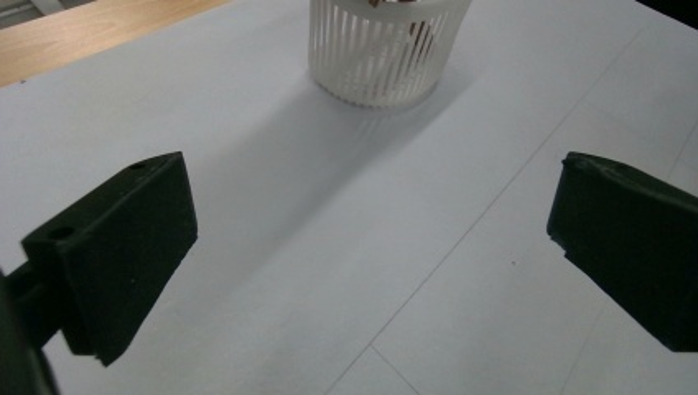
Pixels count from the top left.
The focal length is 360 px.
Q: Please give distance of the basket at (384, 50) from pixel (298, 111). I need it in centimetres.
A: 8.0 centimetres
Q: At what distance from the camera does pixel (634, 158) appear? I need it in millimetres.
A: 301 millimetres
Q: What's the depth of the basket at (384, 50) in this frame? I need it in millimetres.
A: 238 millimetres
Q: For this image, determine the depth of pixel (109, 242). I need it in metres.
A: 0.060 metres
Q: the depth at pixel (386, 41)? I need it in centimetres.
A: 23.1 centimetres
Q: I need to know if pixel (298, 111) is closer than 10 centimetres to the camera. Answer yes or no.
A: no
